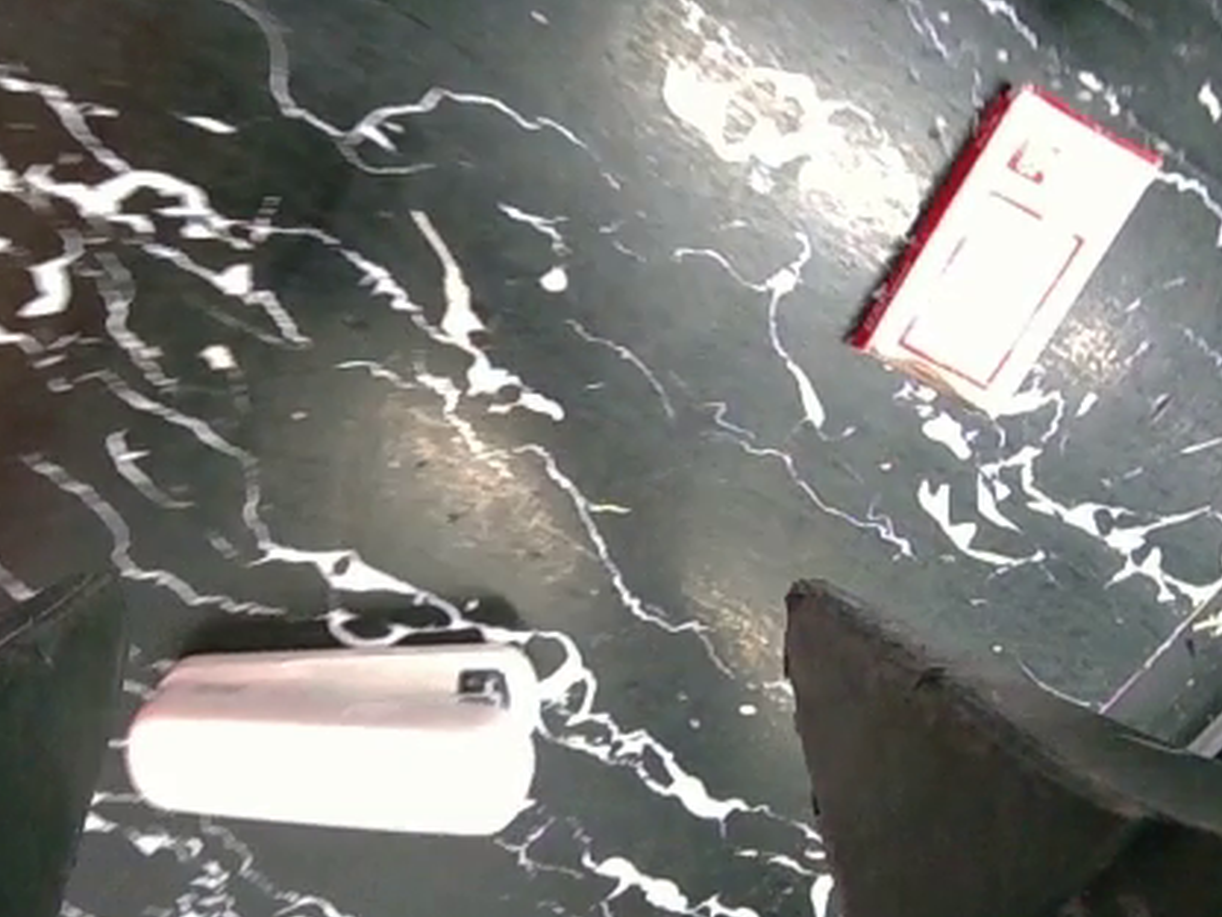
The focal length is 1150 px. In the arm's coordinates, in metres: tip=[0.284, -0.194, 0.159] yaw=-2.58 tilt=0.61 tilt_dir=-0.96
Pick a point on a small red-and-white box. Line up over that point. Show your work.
Small red-and-white box: at (1035, 201)
Going straight down, the gripper lands at: (476, 377)
Error right in the image ≈ 0.133 m
Error up in the image ≈ 0.048 m
Image right, in the arm's axes = (cos(yaw), sin(yaw)) = (cos(-2.58), sin(-2.58)) = (-0.846, -0.533)
Image up, in the arm's axes = (-sin(yaw), cos(yaw)) = (0.533, -0.846)
Move = error right × image right + error up × image up = 0.133 × (-0.846, -0.533) + 0.048 × (0.533, -0.846) = (-0.087, -0.111) m
Target = tip + move = (0.284, -0.194) + (-0.087, -0.111) = (0.197, -0.305) m
Distance to move = √((-0.087)² + (-0.111)²) = 0.141 m
Lined up already (within 0.02 m)? 0.141 ≥ 0.02, so no
